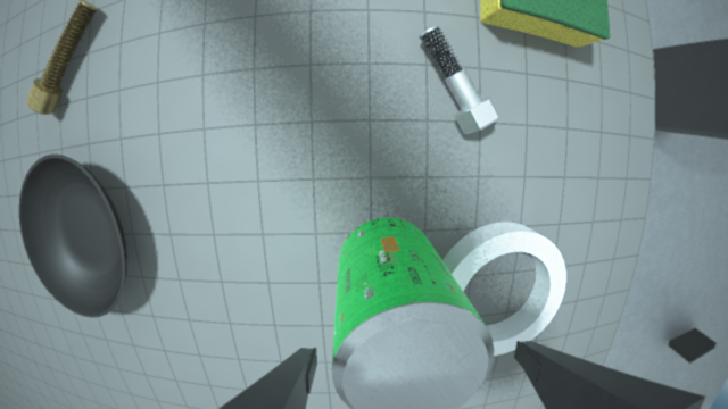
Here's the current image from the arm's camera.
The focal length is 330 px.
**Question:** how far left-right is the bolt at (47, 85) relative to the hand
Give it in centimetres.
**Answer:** 27.8 cm left

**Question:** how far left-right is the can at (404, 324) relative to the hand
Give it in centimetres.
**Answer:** 0.9 cm left

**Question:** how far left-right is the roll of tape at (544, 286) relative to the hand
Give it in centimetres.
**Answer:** 12.0 cm right

